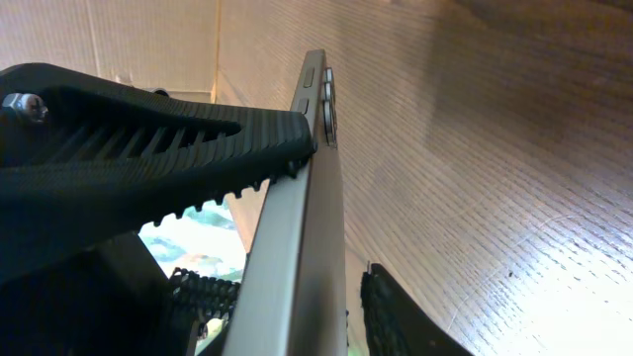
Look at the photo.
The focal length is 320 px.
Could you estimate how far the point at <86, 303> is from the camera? Approximately 10.5cm.
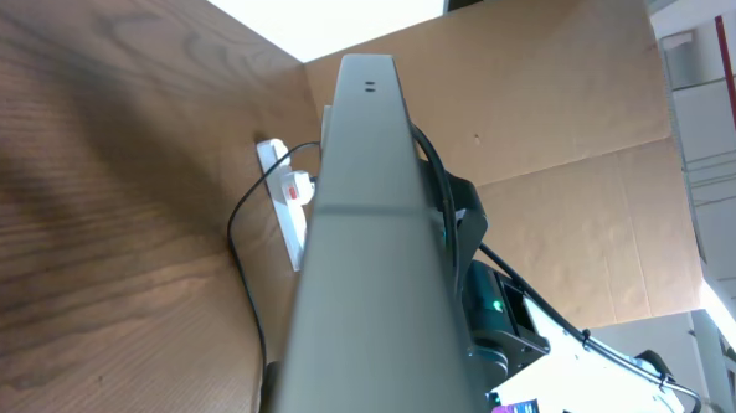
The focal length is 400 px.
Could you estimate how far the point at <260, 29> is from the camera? Approximately 74.5cm.
